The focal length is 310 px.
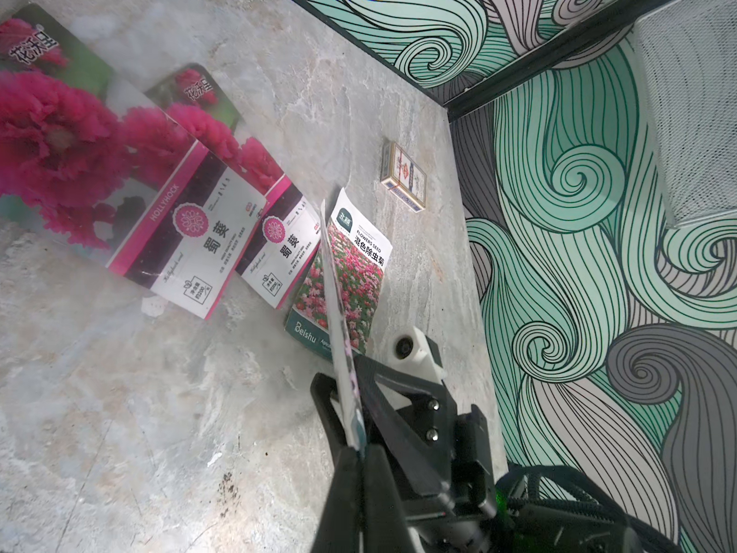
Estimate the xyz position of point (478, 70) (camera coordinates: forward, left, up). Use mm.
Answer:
(601, -209, 368)

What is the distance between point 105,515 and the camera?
6.93 inches

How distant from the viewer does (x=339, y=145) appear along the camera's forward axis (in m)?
0.379

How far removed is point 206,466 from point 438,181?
519 mm

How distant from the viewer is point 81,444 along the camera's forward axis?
0.173 meters

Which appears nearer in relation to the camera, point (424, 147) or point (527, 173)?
point (424, 147)

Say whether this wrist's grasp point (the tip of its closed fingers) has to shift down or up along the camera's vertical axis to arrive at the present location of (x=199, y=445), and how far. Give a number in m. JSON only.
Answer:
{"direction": "down", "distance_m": 0.062}

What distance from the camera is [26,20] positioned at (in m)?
0.184

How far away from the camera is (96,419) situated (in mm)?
179

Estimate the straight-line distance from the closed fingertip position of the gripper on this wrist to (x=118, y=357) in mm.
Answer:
185

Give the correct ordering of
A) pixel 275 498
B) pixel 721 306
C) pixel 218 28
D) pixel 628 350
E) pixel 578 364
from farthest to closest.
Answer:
pixel 578 364
pixel 628 350
pixel 721 306
pixel 218 28
pixel 275 498

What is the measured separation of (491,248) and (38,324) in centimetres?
67.2

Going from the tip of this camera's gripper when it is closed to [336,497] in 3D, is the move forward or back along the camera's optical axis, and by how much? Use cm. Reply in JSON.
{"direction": "back", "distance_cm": 2.5}

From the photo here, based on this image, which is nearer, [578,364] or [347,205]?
[347,205]

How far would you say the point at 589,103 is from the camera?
54.4cm

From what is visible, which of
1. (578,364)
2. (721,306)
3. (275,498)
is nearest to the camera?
(275,498)

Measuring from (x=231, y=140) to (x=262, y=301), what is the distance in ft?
0.450

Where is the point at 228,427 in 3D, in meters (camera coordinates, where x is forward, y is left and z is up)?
(0.234, 0.109, -0.109)

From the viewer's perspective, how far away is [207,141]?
0.841 ft

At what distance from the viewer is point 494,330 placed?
0.676 metres

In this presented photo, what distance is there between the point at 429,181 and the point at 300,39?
281mm

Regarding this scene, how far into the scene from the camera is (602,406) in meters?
0.572

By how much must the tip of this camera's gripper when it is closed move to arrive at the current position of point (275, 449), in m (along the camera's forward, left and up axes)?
(0.164, 0.076, -0.086)

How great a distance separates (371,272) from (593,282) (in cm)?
43.5

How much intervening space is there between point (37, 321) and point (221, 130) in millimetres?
184

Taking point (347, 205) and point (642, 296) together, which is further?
point (642, 296)

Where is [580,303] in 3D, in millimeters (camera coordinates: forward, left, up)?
(579, -387, -47)
